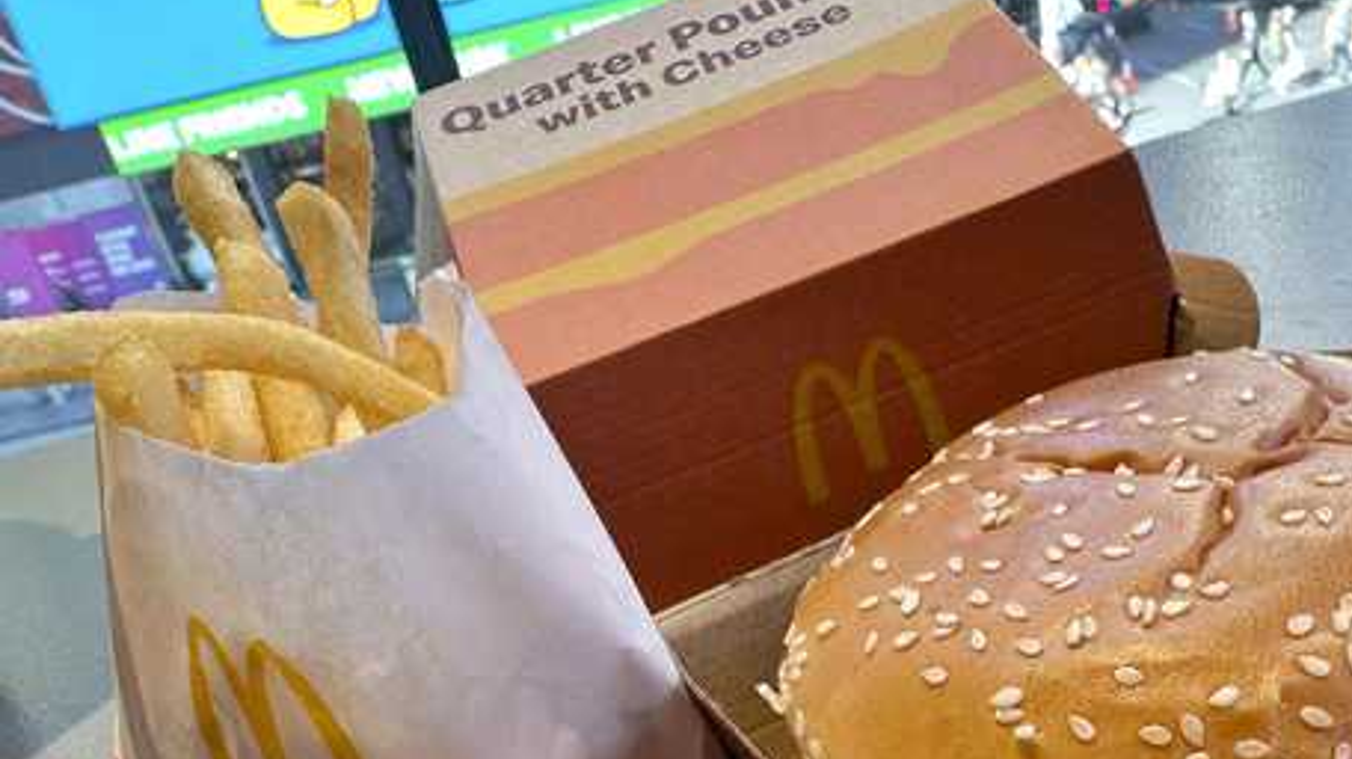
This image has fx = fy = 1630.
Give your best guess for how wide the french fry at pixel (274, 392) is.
1.0cm
